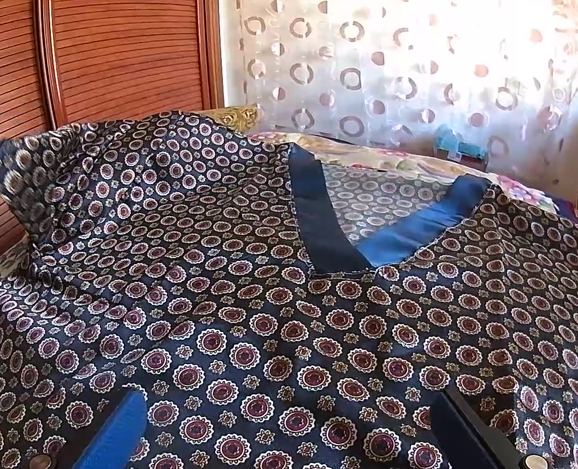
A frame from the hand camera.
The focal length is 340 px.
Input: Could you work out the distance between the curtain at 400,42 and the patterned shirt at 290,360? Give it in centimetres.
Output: Approximately 199.4 centimetres
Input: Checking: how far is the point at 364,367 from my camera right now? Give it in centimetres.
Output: Approximately 16.3 centimetres
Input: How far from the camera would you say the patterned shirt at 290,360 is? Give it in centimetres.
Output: Approximately 16.9 centimetres
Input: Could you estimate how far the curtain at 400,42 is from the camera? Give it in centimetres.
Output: Approximately 164.1 centimetres
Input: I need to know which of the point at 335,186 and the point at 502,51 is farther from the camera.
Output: The point at 502,51
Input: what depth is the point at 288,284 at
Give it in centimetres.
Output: Approximately 22.3 centimetres
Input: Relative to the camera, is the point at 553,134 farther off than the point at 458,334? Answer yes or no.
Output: Yes
